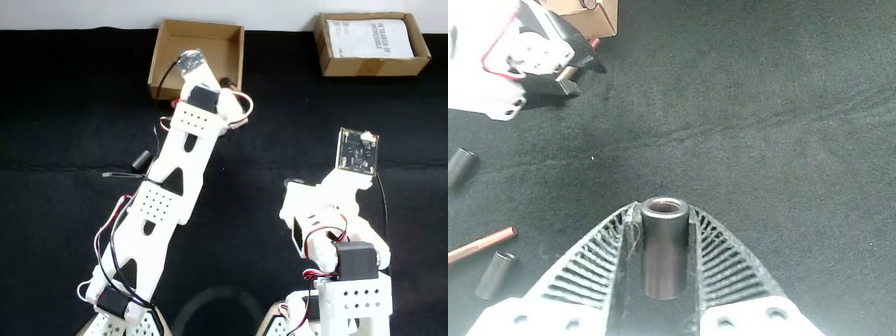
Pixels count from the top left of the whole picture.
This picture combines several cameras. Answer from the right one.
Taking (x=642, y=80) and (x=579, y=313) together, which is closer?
(x=579, y=313)

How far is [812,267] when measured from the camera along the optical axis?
21.9cm

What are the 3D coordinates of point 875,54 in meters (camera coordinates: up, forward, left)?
(0.092, 0.257, -0.159)

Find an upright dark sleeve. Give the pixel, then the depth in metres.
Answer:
(664, 246), 0.124 metres

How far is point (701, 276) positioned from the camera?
0.094 m

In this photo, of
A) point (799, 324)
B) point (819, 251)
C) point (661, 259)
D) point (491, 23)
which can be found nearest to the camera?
point (799, 324)

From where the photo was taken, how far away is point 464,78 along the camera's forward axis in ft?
0.546

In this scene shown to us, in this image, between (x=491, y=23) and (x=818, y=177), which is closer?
(x=491, y=23)

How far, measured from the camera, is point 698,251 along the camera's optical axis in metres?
0.106

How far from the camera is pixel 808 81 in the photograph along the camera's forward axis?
26.0 cm

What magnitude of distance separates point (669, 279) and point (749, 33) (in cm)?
23.7

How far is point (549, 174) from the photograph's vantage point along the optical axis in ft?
0.905

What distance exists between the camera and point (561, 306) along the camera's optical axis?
0.079m

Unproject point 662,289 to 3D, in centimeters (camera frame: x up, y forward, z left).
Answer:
(-4.9, 12.9, 0.7)

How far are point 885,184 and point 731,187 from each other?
108mm

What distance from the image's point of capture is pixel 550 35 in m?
0.174

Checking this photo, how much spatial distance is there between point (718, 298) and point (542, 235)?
21.4 cm

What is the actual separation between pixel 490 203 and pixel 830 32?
1.079 feet

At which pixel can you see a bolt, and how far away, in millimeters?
[479,246], 255 millimeters
